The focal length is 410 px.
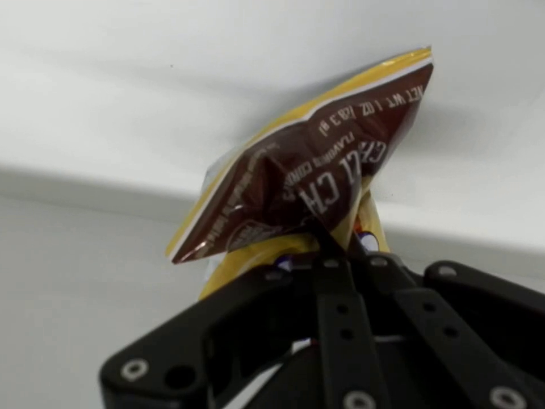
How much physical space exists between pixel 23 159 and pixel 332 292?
267 millimetres

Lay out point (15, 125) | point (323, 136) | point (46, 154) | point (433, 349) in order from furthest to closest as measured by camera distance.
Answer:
point (46, 154) → point (15, 125) → point (323, 136) → point (433, 349)

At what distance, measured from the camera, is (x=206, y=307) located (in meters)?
0.105

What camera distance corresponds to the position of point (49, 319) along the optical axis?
1.101ft

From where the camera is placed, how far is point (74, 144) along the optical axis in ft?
0.844

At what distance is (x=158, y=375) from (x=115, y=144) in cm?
19.8

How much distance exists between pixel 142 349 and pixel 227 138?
0.519ft

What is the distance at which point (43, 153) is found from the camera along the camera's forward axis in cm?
27.4

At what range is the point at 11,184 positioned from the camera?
33.1cm

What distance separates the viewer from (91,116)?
22.7cm

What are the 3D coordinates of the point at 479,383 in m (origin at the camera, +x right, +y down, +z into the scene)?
(0.037, 0.032, 0.076)

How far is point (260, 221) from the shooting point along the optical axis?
143 mm

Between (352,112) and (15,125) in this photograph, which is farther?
(15,125)

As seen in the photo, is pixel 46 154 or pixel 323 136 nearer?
pixel 323 136

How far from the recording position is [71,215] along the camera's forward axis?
14.27 inches

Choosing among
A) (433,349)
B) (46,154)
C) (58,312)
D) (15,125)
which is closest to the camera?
(433,349)

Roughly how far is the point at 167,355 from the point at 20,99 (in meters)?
0.196

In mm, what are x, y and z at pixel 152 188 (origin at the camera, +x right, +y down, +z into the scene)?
(-90, -12, 308)

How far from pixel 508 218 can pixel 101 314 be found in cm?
32.0

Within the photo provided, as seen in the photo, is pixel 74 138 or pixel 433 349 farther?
pixel 74 138

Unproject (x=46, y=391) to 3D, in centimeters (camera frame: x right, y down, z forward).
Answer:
(-17.8, 14.7, 32.1)

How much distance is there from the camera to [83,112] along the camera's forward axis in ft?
0.735

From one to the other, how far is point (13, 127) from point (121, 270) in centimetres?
15.4
